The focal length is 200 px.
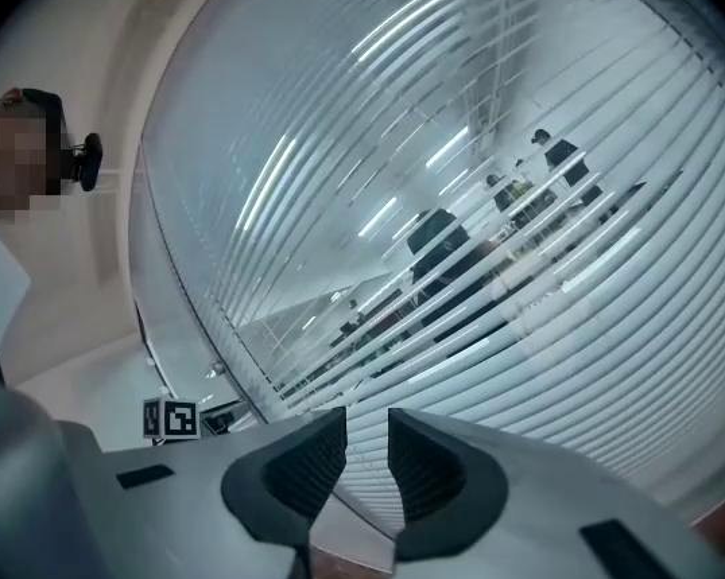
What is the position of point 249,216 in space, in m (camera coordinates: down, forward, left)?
(-0.121, 0.297, 0.180)

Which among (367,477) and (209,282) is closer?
(367,477)

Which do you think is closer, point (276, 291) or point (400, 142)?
point (400, 142)

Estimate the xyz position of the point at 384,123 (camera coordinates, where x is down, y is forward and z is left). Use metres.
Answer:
(-0.178, 0.185, -0.023)

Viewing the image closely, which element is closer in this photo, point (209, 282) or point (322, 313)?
point (322, 313)

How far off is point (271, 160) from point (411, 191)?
0.699 feet

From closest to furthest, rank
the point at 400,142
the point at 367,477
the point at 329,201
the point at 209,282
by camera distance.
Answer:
the point at 400,142 → the point at 329,201 → the point at 367,477 → the point at 209,282

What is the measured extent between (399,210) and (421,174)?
0.042 m

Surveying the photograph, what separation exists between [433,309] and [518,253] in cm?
9.7

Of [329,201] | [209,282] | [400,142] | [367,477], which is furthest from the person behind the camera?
[209,282]

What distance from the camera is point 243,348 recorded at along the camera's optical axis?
378 millimetres

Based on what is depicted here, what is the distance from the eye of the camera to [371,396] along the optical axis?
25.8 cm

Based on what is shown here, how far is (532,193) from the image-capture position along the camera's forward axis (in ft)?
0.461

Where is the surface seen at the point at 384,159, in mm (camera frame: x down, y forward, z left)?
(-136, 194, -23)

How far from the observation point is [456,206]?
17.4 cm

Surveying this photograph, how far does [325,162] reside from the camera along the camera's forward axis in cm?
22.3

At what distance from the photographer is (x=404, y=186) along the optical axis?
7.54 inches

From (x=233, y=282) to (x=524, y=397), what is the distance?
477mm

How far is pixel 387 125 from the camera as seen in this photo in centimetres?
18.5

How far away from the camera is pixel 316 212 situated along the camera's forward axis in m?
0.242

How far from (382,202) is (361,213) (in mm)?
25

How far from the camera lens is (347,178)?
0.709ft

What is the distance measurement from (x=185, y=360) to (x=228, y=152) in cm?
70.7
